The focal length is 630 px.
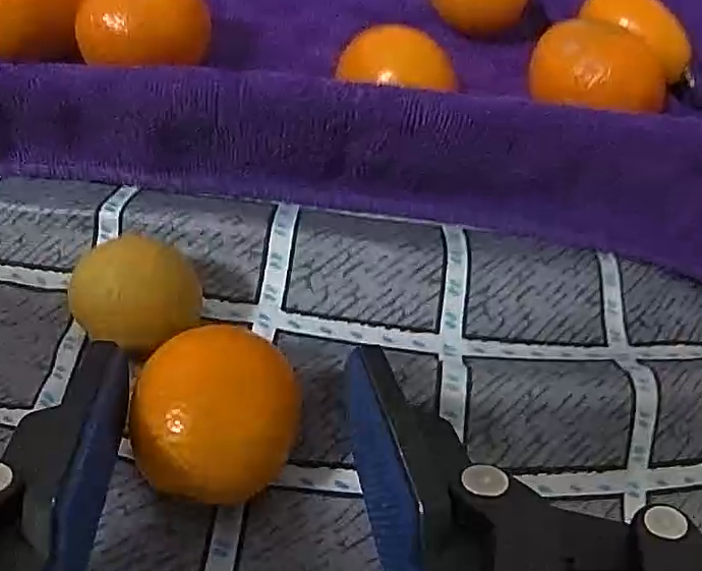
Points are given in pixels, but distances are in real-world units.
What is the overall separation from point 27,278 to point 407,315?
0.09 meters

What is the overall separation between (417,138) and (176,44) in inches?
2.97

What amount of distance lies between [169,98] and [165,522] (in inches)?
3.62

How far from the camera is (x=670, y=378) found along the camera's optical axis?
130 millimetres

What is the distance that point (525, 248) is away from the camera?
15.6cm

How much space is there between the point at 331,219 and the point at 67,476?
9.4cm

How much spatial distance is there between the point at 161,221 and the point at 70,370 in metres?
0.04

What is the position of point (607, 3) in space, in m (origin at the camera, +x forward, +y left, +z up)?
(0.182, -0.090, 0.089)

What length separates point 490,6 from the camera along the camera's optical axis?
0.617ft

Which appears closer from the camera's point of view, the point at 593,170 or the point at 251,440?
the point at 251,440

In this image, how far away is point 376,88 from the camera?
134mm

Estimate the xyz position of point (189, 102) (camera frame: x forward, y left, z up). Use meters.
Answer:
(0.134, 0.036, 0.041)

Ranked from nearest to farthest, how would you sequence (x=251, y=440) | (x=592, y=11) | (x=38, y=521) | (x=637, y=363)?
(x=38, y=521) → (x=251, y=440) → (x=637, y=363) → (x=592, y=11)

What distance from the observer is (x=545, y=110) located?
13.6 cm

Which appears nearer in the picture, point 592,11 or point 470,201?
point 470,201

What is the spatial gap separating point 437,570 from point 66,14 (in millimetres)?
180

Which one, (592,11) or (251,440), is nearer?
(251,440)

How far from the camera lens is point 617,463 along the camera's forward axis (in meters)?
0.12

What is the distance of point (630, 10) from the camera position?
17.7cm

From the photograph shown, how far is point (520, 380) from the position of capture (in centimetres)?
13.3

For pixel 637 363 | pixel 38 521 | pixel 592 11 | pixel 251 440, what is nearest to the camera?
pixel 38 521

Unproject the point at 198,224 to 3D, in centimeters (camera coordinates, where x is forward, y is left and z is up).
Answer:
(14.8, 3.7, 1.5)

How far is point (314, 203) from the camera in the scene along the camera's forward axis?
15.4 centimetres
